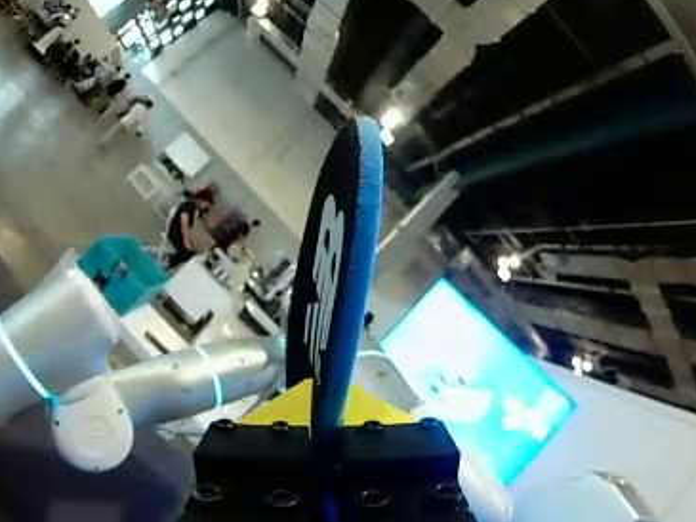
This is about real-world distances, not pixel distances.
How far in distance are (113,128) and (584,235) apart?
28.465 ft

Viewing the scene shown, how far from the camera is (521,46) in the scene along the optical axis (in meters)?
4.425

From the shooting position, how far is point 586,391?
8.907 feet

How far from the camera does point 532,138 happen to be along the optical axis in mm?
5477

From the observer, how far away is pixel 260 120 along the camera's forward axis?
25.168 feet

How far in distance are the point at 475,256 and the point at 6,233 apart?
825.3 cm

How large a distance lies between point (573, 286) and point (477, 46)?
4695 mm

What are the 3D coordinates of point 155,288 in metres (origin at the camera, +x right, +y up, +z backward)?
(-0.796, -0.127, -1.542)

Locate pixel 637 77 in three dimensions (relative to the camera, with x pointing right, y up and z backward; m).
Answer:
(3.436, 2.041, -3.449)

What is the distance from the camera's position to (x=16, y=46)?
455.5cm

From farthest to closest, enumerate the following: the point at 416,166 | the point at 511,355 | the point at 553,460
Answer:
the point at 416,166
the point at 553,460
the point at 511,355

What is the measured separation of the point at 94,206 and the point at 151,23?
5.218 metres

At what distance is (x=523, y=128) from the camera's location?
550.2 cm

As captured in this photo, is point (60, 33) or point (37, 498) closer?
point (37, 498)

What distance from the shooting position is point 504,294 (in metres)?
8.512

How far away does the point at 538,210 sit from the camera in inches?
249.62

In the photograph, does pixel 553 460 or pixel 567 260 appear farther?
pixel 567 260

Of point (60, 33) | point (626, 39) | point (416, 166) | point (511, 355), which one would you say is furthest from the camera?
point (416, 166)

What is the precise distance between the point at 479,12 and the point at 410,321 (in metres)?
4.467

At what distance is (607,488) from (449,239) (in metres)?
8.364

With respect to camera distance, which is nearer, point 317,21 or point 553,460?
point 553,460

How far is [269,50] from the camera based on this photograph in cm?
785.4

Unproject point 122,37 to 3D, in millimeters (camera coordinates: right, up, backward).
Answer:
(-4729, 4636, -6554)
